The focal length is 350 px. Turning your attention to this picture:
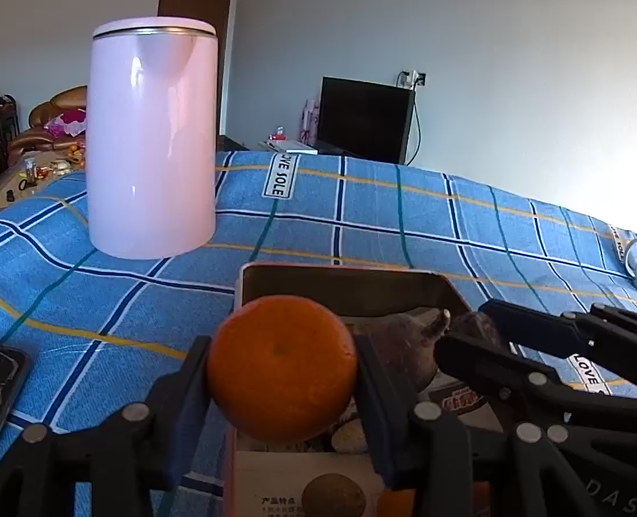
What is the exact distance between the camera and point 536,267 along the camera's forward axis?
405mm

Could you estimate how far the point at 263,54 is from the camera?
306.6cm

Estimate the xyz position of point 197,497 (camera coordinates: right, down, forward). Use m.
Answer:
(-0.051, 0.108, 0.124)

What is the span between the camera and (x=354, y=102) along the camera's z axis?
1.83 m

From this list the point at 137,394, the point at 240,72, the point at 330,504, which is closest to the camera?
the point at 330,504

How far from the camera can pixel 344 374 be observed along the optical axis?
0.311 ft

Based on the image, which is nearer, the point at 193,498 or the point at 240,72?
the point at 193,498

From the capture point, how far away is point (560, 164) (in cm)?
112.7

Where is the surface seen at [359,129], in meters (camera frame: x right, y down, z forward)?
(0.237, -0.710, 1.853)

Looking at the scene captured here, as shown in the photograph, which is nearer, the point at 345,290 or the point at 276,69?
the point at 345,290

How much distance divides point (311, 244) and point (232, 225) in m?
0.09

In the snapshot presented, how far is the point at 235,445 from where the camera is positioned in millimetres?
117

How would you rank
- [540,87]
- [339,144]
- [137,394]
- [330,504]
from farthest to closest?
[339,144] > [540,87] > [137,394] > [330,504]

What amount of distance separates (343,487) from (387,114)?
5.793 feet

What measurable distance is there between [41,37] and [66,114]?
3.963 feet

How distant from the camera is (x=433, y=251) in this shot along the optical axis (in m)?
0.39

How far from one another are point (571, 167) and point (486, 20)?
75.8 centimetres

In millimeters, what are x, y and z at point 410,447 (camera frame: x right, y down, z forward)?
(22, 43, 71)

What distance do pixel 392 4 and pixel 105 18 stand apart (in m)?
3.18

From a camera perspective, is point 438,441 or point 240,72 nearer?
point 438,441

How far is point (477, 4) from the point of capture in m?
1.20

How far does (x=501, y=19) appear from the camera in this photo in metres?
1.14
